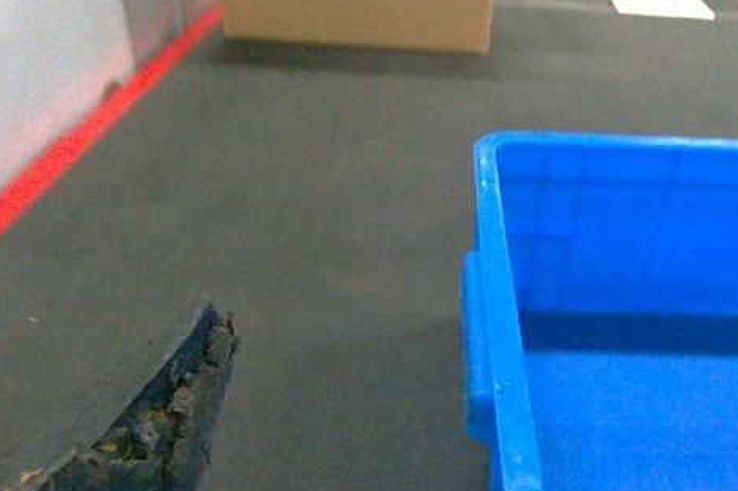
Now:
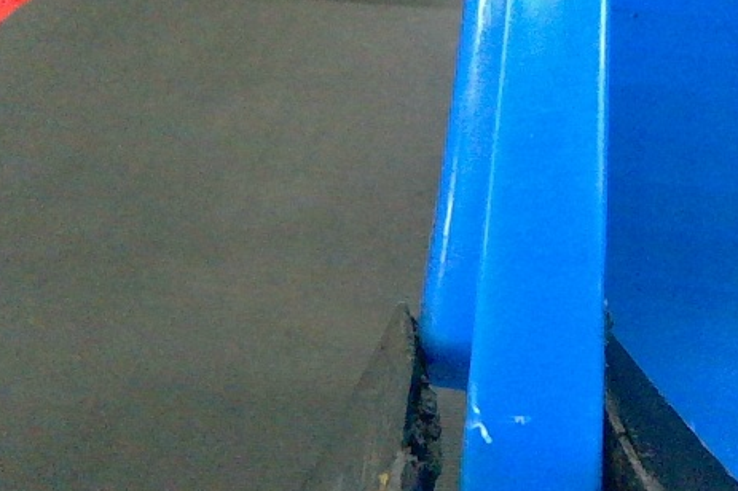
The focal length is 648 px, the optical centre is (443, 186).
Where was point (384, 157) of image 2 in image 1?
hidden
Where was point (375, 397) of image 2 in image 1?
on the gripper
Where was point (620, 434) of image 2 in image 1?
on the gripper
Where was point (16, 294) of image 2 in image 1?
[214, 295]
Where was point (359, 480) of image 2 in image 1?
on the gripper
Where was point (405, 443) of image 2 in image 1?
on the gripper
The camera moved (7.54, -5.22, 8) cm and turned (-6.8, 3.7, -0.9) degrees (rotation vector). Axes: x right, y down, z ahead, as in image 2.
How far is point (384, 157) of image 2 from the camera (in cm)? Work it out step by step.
In image 1: hidden, so can't triangulate
Depth by eye ≈ 63.6 cm
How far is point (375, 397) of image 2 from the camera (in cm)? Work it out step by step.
In image 1: it moves with the camera, so can't triangulate
Depth by eye ≈ 8.2 cm
